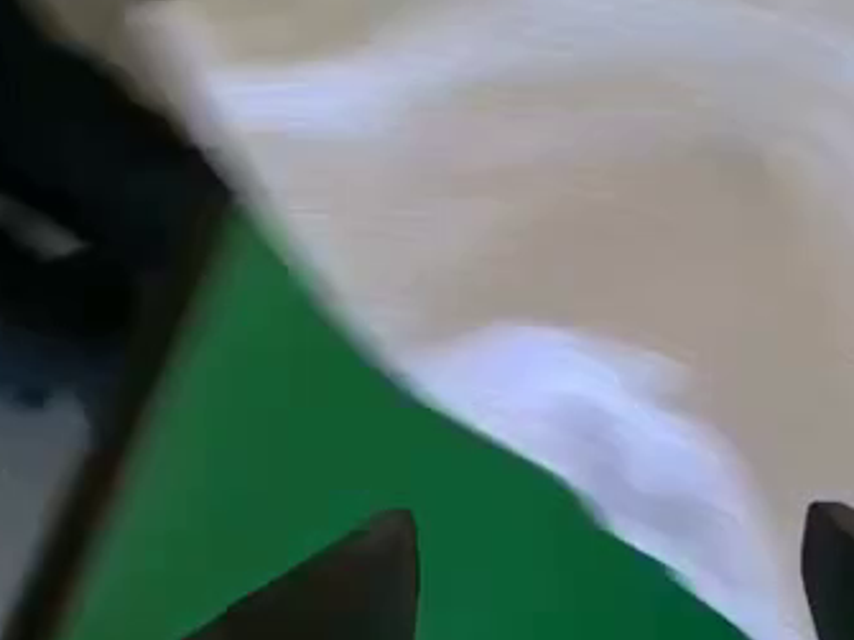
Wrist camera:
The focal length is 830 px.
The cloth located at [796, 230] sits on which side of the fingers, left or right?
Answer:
For the cloth located at [796, 230], it's right.
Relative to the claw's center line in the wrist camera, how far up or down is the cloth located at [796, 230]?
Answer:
That's 1.0 inches up, gripper frame.
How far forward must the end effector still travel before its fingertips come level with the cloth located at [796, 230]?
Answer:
Approx. 5.2 inches.
